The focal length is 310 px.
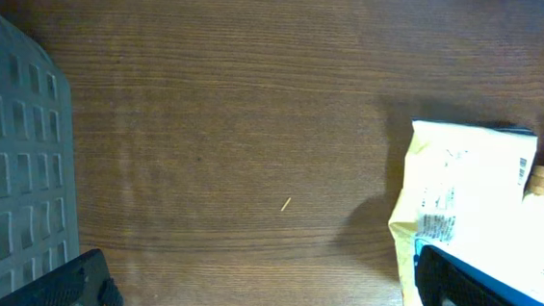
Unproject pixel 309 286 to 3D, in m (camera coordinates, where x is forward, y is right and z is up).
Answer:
(0.318, 0.038, -0.136)

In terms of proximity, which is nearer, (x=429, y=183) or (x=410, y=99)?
(x=429, y=183)

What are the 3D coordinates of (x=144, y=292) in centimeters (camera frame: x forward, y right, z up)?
(31.0, -12.8, -14.0)

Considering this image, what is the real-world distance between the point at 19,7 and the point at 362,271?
0.44 m

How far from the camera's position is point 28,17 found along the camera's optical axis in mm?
309

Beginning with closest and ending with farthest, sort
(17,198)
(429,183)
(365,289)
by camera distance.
(17,198) < (429,183) < (365,289)

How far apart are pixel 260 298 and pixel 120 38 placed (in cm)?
30.0

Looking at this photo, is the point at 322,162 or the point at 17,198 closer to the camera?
the point at 17,198

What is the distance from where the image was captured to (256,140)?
0.32 m

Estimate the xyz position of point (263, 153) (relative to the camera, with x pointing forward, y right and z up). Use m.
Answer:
(0.319, -0.009, -0.001)

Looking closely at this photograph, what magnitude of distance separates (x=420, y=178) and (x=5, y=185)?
0.33 metres

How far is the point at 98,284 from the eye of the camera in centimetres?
8.9

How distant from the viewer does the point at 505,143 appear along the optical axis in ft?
0.94

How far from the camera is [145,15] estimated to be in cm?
31.5

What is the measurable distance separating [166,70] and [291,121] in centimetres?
13.7

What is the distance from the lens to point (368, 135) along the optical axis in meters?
0.32

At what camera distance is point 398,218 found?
309 mm

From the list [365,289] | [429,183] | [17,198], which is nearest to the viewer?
[17,198]

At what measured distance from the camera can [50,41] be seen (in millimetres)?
310

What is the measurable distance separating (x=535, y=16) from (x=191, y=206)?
41.3 centimetres

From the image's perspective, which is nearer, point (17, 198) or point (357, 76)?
point (17, 198)

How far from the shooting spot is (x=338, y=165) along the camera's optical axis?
32.2 centimetres

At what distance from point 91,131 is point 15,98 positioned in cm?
9.2
